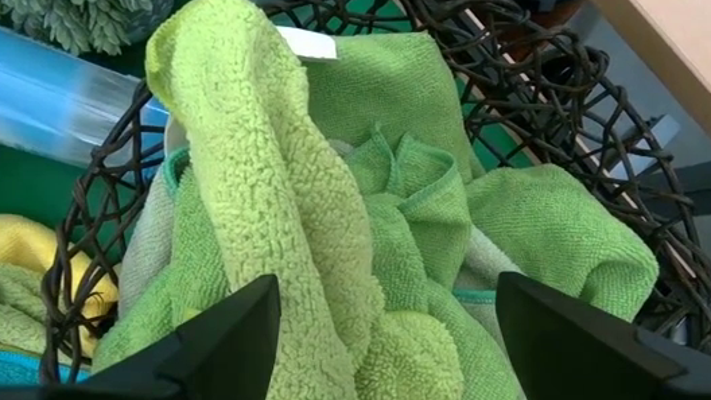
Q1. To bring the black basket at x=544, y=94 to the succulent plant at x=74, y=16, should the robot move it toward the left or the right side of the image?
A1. Left.

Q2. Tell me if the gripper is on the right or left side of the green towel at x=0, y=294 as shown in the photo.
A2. Right.

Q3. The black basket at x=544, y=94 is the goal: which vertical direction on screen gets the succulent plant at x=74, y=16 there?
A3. Down.

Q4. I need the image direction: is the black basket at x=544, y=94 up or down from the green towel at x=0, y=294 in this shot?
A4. Up.

